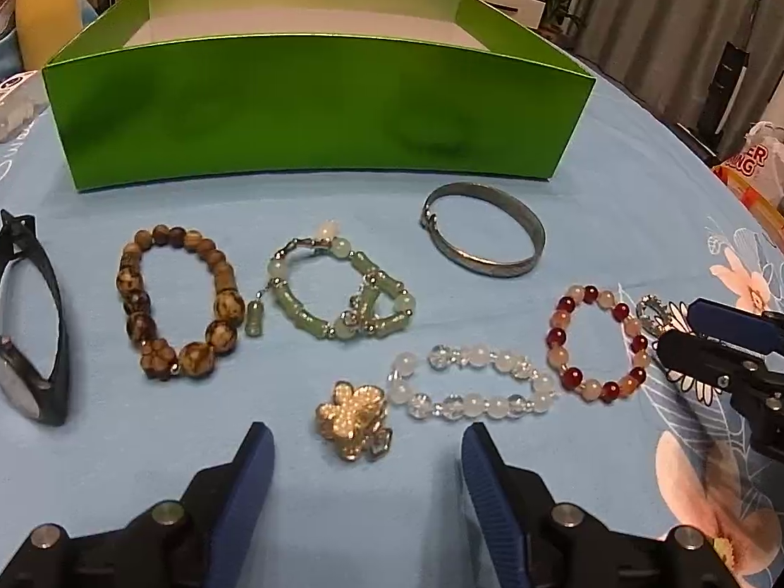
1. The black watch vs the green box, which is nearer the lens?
black watch
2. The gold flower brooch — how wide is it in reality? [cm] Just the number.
2.1
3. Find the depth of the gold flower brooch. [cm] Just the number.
12.2
